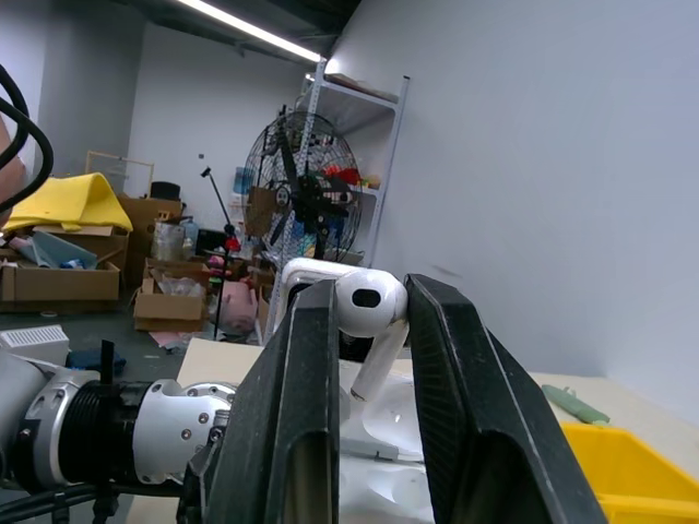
1. Give the depth of the smooth white earbud at x=368, y=311 relative to the camera. Answer in cm. A rough figure will do. Format: JSON
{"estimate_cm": 10}
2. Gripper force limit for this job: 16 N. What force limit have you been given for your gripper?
16 N.
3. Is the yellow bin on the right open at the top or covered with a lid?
It is open at the top.
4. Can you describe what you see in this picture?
Two black gripper jaws hold a white earbud above a pale table with a yellow bin at its edge, with a large black fan, metal shelving and cluttered cardboard boxes in the background.
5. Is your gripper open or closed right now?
It is partly closed, with the jaws around a small white object.
